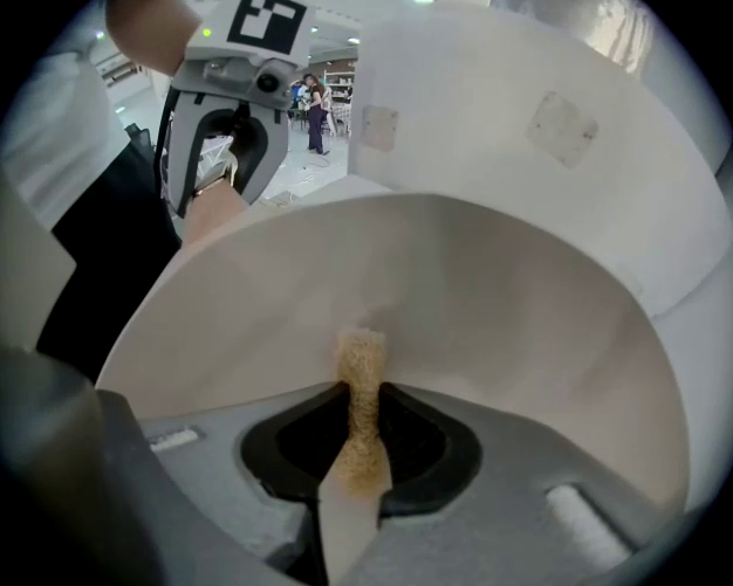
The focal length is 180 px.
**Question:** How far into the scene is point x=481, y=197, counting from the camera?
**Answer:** It's 17.3 cm away.

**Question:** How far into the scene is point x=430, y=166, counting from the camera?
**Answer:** It's 18.8 cm away.

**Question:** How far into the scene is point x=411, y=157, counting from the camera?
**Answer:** It's 19.4 cm away.

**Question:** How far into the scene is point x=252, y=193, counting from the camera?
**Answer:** It's 12.5 cm away.

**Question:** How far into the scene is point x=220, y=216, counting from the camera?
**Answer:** It's 9.1 cm away.

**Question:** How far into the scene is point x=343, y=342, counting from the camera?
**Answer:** It's 11.0 cm away.

